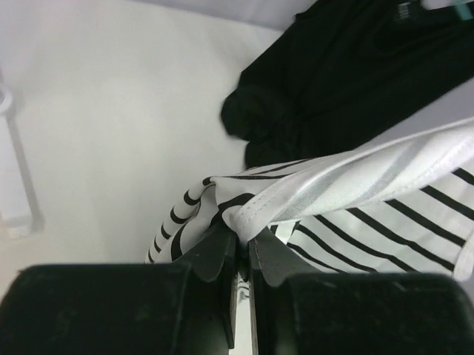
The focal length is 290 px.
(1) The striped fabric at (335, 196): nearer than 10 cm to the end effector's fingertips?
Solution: Yes
